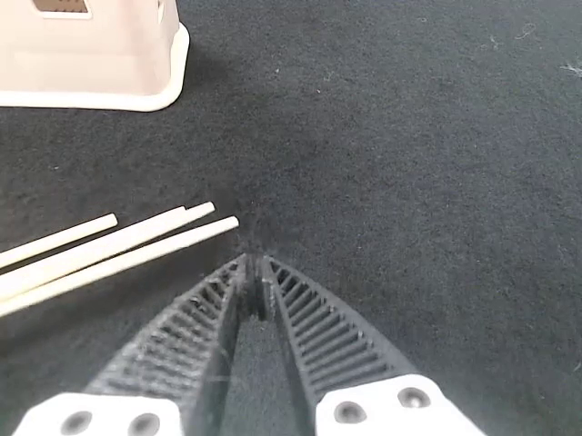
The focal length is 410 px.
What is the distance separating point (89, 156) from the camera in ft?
0.671

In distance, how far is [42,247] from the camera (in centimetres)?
18.0

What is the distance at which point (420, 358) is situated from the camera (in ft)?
0.548

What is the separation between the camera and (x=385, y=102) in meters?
0.231

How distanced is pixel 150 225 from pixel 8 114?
4.15 inches

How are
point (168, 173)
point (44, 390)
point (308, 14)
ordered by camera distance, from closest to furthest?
point (44, 390), point (168, 173), point (308, 14)

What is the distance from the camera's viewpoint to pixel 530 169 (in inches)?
8.42

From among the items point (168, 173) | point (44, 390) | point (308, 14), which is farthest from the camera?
point (308, 14)

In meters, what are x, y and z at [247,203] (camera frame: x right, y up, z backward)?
(-0.027, 0.007, -0.197)

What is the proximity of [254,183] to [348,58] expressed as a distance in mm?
104

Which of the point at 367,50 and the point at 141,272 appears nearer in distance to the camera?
the point at 141,272

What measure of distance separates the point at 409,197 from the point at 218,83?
124mm

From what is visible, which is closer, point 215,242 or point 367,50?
point 215,242

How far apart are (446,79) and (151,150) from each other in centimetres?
17.1

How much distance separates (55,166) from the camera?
201 millimetres

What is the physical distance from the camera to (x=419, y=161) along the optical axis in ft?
0.700

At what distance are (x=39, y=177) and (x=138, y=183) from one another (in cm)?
4.7

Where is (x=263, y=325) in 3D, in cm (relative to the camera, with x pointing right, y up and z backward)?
(-1.7, -4.4, -16.8)

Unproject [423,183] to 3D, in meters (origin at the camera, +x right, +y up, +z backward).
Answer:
(0.060, 0.017, -0.207)

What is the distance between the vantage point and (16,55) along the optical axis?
19.0 centimetres

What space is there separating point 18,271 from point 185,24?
170mm

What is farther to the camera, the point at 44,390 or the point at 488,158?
the point at 488,158

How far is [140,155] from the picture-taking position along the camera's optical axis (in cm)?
20.6
